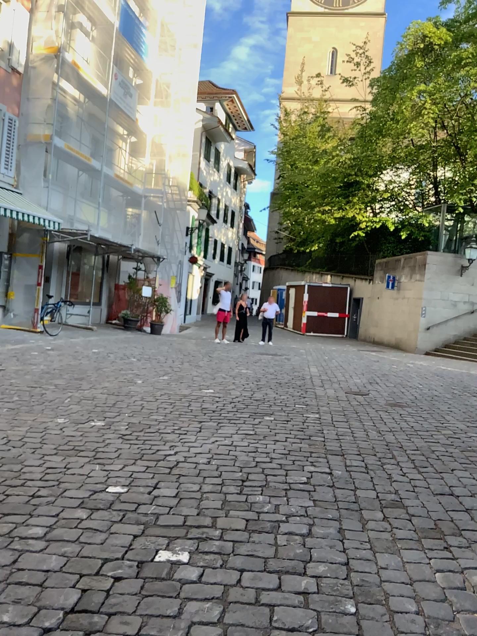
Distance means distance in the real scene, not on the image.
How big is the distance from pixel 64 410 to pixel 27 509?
7.00ft

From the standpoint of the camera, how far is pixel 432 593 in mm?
2271

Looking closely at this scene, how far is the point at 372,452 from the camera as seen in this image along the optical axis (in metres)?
4.34

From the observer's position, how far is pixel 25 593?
206 centimetres

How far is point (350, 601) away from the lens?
2156 mm

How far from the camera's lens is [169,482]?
3363mm

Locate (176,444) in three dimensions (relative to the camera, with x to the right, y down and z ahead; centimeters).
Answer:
(-48, 105, 416)

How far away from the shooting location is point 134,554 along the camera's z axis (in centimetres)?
242

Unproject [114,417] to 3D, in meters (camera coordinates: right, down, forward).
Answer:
(-1.11, 0.96, 4.79)

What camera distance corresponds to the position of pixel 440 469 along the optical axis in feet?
13.1

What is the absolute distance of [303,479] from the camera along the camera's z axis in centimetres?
359

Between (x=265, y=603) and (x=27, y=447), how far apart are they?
2.40 m

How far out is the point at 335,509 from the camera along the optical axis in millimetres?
3104

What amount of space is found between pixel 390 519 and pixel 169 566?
1.36m

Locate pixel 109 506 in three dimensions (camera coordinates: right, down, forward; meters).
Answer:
(-0.70, 1.07, 2.92)
